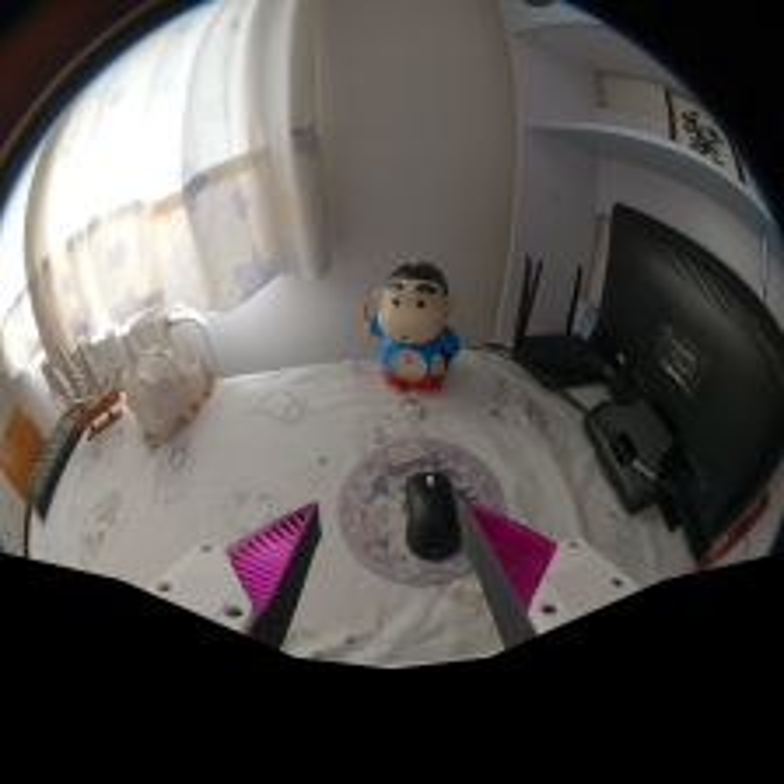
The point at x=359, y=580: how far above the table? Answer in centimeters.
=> ~0.0 cm
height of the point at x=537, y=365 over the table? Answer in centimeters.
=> ~2.3 cm
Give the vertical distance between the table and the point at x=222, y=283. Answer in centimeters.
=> ~17.5 cm
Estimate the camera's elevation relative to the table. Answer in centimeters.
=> ~37.8 cm
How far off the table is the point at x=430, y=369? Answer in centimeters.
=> ~6.0 cm
